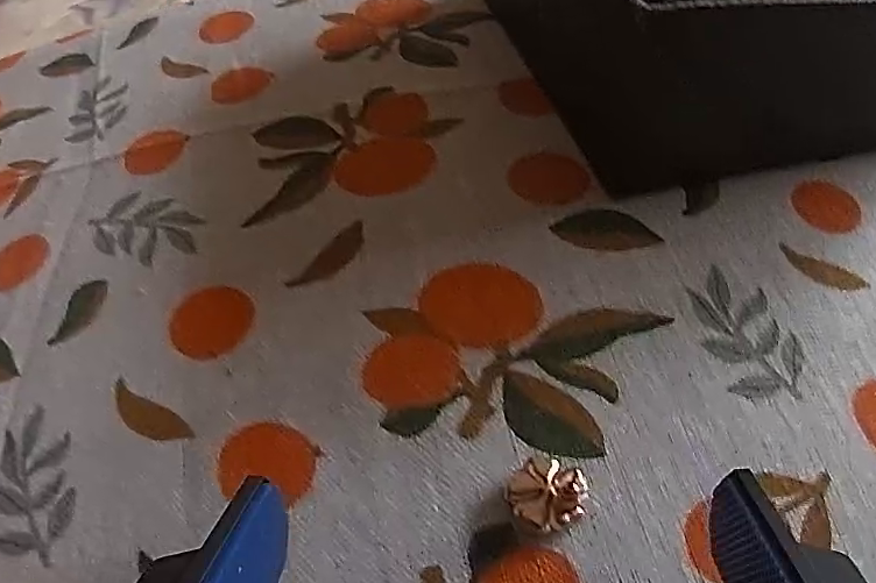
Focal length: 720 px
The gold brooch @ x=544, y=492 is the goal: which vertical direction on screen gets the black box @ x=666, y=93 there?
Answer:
Down.
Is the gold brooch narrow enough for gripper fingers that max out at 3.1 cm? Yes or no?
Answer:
Yes.
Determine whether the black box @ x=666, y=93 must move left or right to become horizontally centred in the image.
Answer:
Left.
